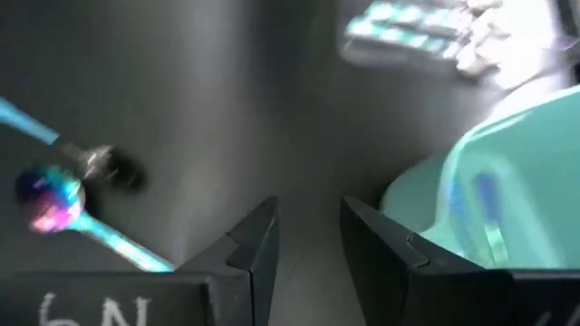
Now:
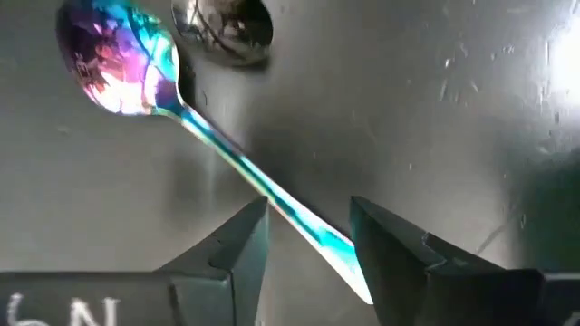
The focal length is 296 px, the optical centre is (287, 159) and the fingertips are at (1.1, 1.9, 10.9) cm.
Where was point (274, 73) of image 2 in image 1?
[150, 189]
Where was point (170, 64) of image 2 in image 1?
[84, 198]
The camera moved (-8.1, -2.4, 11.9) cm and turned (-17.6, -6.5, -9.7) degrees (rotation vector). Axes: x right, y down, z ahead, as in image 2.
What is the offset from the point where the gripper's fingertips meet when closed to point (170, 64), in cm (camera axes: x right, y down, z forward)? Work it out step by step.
In image 1: (84, 198)
Lens distortion: small, but the parallax is too slight for a reliable depth
Depth ~ 11.9 cm
Right of the camera = (x - centre x) * depth / focal length = (170 - 287) * 11.9 / 296 = -4.7 cm
Down from the camera = (y - centre y) * depth / focal length = (64 - 159) * 11.9 / 296 = -3.8 cm
From the fingertips = (right, down, depth) - fingertips = (-4.7, -3.8, 11.9) - (1.1, 1.9, 10.9) = (-5.8, -5.7, 1.0) cm
Would the fingertips close on that exact spot? no
